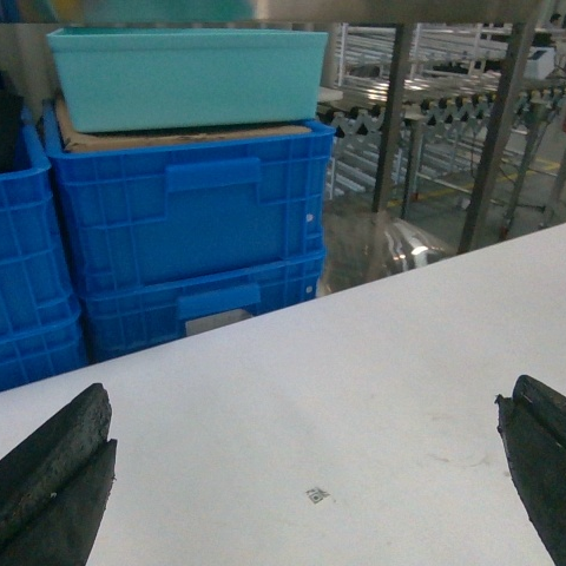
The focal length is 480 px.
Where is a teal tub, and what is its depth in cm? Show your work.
Location: (188, 72)
Opposite edges: (60, 80), (320, 80)
Size in the image = 320 - 60 = 260 px
Actual size ≈ 29.9 cm
Depth = focal length × actual size / size in the image = 480 × 29.9 / 260 = 55.2 cm
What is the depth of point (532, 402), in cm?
9.4
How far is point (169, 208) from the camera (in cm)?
51.6
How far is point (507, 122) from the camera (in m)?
1.12
